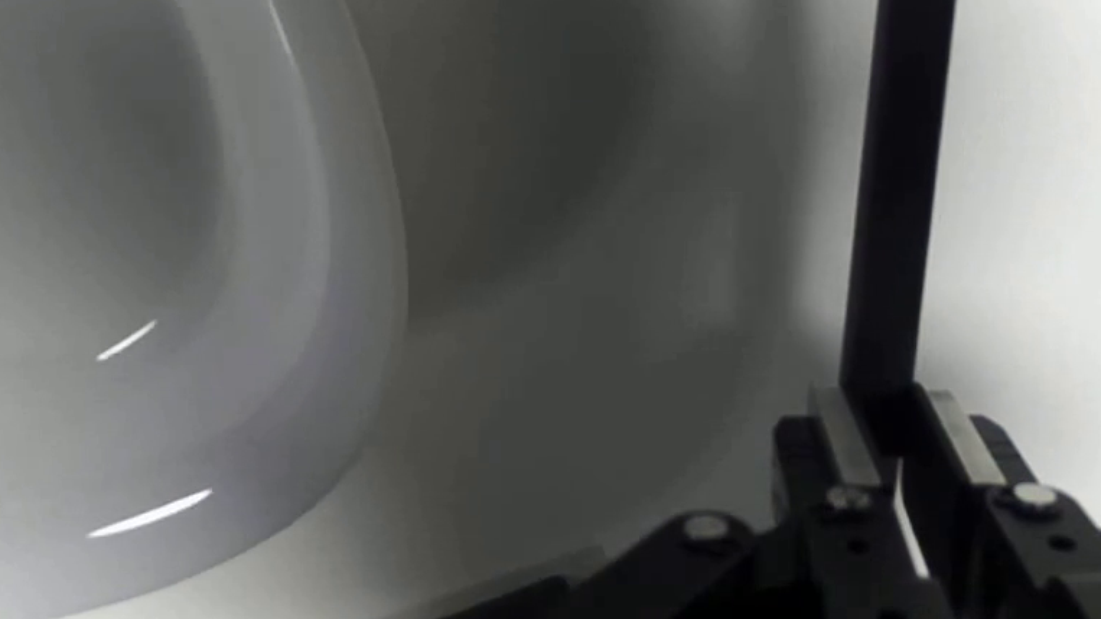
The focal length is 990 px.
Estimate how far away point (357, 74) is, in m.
0.209
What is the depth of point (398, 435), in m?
0.241
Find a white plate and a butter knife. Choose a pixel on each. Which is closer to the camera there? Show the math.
White plate: pixel (347, 182), depth ≈ 21.7 cm
Butter knife: pixel (908, 111), depth ≈ 15.0 cm
Comparison: 15.0 < 21.7
Answer: butter knife
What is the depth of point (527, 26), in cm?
20.5
